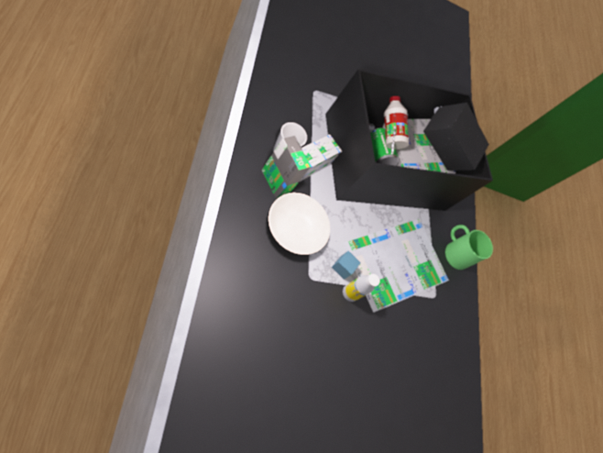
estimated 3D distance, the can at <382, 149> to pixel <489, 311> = 1.4 meters
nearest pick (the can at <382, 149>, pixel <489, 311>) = The can at <382, 149>
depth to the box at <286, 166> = 1.2 meters
